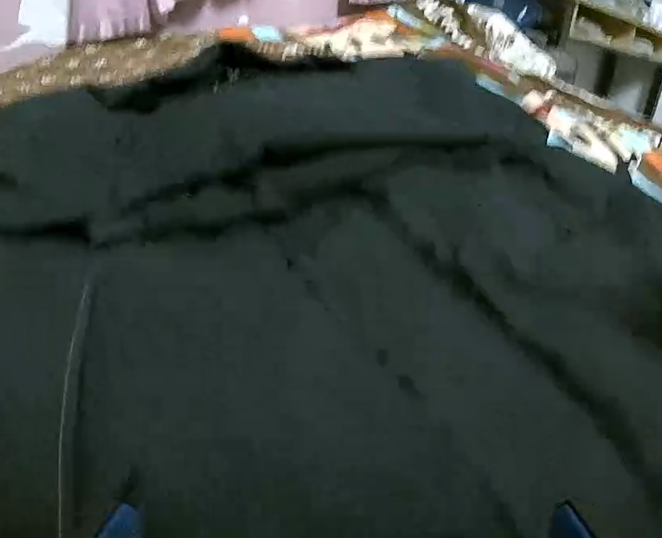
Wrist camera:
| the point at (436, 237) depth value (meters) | 0.271 |
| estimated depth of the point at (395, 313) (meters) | 0.223 |
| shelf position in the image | (618, 33) |
